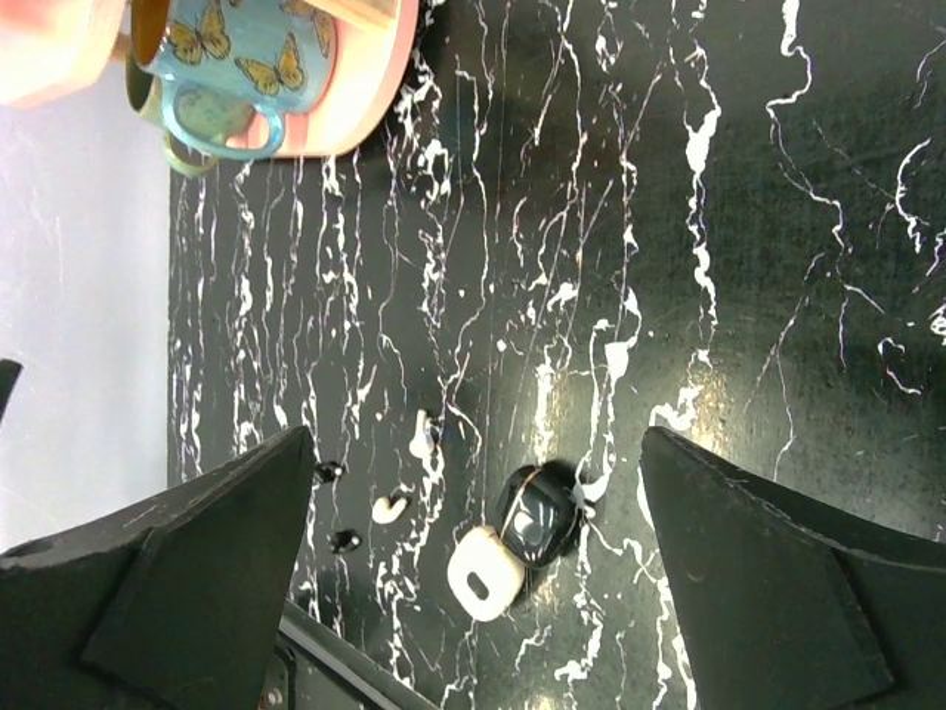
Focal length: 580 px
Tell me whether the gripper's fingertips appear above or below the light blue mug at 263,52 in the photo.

below

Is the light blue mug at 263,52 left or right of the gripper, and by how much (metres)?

left: 0.14

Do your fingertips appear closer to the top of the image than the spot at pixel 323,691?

yes

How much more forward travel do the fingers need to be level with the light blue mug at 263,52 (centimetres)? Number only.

33

